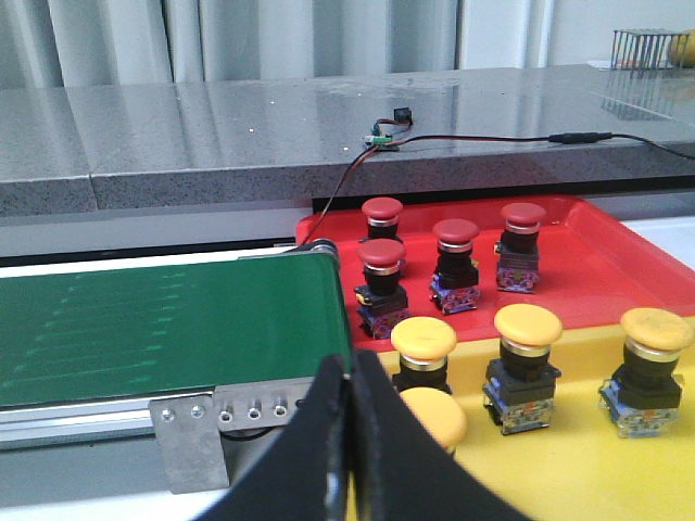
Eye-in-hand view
What gripper opening do I need for the red button at (377,252)? A rough figure will do. Tell me briefly. 4 cm
distance camera the green conveyor belt at (136,331)
A rough figure will do. Tell me briefly. 34 cm or so.
